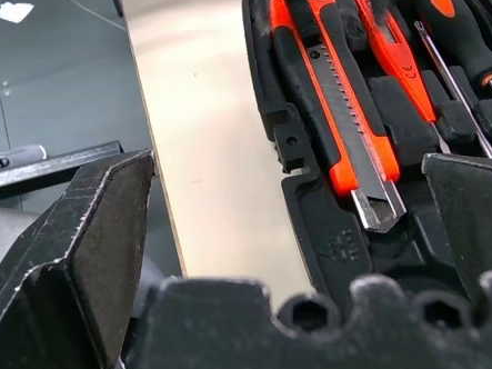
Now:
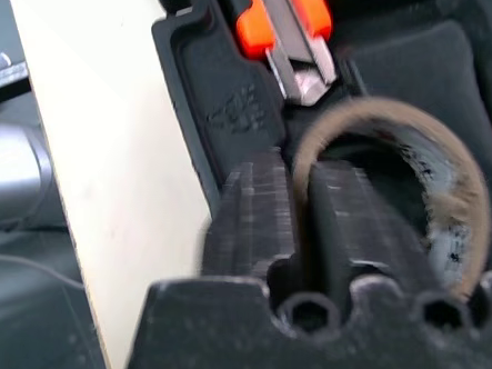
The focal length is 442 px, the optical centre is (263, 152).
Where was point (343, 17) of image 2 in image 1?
[408, 180]
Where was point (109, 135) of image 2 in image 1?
[231, 252]
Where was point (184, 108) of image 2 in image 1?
[305, 242]
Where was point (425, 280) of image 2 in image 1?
on the gripper
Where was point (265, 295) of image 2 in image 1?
on the gripper
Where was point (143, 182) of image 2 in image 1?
hidden
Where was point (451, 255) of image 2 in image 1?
out of view
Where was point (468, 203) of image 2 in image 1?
out of view
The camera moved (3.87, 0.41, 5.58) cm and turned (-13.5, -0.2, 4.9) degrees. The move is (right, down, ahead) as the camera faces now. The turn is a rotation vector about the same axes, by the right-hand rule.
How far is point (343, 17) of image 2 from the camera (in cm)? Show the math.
In image 1: (408, 180)
Lens distortion: small
Corrected for the turn = (408, 180) rotated by (13.5, 0.2, -4.9) degrees = (409, 62)
Shift in x = 409 - 343 = 66 px
Pixels from centre = 409 - 263 = 146 px
Depth = (focal length * move right - pixels from centre * move ahead) / shift = (442 * 3.87 - 146 * 5.58) / 66 = (1710.54 - 814.68) / 66 = 895.86 / 66 = 13.6 cm
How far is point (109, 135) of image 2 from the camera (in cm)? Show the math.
In image 1: (231, 252)
Lens distortion: small
Corrected for the turn = (231, 252) rotated by (13.5, 0.2, -4.9) degrees = (237, 149)
Shift in x = 237 - 109 = 128 px
Pixels from centre = 237 - 263 = -26 px
Depth = (focal length * move right - pixels from centre * move ahead) / shift = (442 * 3.87 - (-26) * 5.58) / 128 = (1710.54 - (-145.08)) / 128 = 1855.62 / 128 = 14.5 cm
